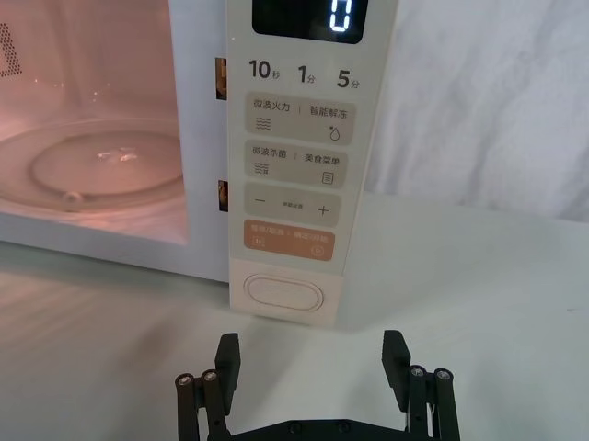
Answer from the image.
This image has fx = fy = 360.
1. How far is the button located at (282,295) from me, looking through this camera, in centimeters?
26.3 cm
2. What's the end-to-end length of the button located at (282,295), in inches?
2.3 in
